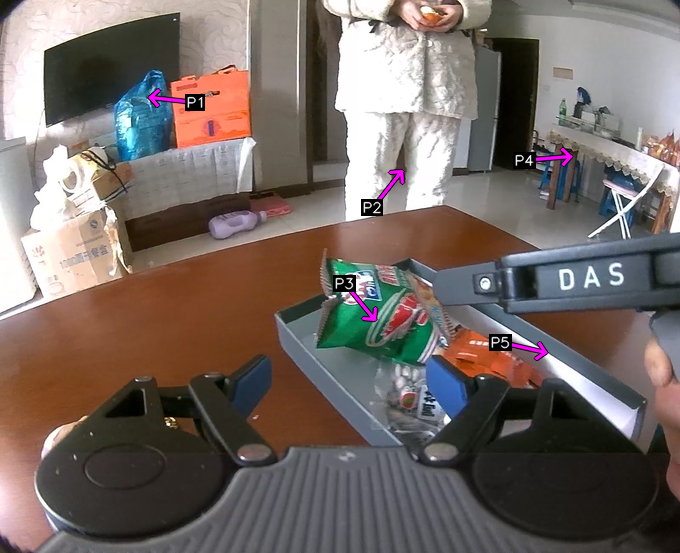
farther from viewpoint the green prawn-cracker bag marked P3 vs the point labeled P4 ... The point labeled P4
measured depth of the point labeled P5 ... 246 mm
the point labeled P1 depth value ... 1229 mm
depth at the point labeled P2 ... 2746 mm
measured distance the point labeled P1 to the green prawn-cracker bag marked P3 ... 1774 mm
